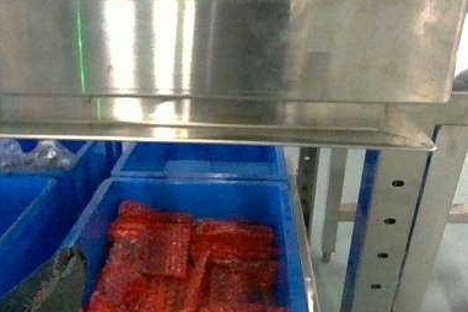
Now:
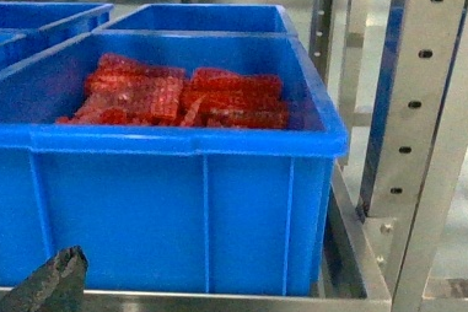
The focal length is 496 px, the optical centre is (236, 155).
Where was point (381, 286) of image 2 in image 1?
out of view
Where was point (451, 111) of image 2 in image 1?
[400, 306]
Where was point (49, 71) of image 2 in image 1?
[83, 243]
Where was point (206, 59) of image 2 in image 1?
[210, 201]
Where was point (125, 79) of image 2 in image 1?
[142, 227]
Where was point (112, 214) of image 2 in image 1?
out of view
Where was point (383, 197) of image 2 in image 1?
out of view
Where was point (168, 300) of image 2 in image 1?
out of view
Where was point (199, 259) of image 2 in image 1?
out of view
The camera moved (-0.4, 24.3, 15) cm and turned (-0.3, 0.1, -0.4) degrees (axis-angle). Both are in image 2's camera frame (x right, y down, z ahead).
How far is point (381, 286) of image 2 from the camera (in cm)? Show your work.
Same point in image 1: out of view, so can't triangulate
Depth by eye ~ 43.9 cm
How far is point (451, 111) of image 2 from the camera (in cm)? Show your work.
Same point in image 1: (400, 306)
Lens distortion: small
Without the rotation = (400, 306) rotated by (0.3, -0.1, 0.4) degrees = (398, 304)
Shift in y = 304 - 111 = 193 px
Pixels from centre = 304 - 155 = 149 px
Depth = (focal length * move down - pixels from centre * move ahead) / shift = (496 * 24.3 - 149 * 15) / 193 = (12052.8 - 2235) / 193 = 9817.8 / 193 = 50.9 cm
